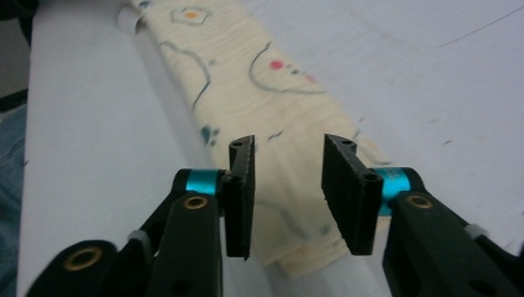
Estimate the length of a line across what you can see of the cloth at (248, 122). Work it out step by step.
Actual size ~ 7.6 cm
Edge pixels: (206, 143), (322, 87)
Size in the image = sqrt((322 - 206)**2 + (143 - 87)**2) = 129 px
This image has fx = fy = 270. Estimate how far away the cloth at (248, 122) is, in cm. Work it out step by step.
Distance = focal length * actual size / size in the image = 270 * 7.6 / 129 = 15.9 cm
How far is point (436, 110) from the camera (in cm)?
15.0
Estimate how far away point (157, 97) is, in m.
0.19
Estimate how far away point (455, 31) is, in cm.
18.4
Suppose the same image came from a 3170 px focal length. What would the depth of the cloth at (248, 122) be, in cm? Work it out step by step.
Distance = focal length * actual size / size in the image = 3170 * 7.6 / 129 = 186.8 cm
